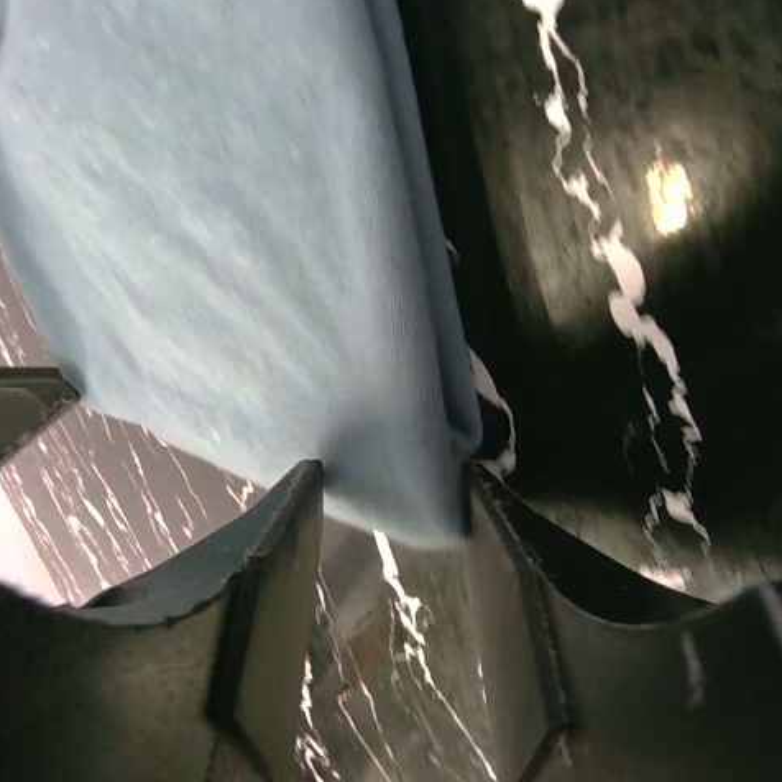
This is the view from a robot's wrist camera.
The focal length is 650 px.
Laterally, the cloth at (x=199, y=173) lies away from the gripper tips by 4.6 centimeters to the left.
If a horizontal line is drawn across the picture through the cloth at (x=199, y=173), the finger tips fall below it.
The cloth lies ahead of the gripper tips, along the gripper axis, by 6.0 centimeters.
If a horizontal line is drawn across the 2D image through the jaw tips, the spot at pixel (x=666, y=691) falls below it.
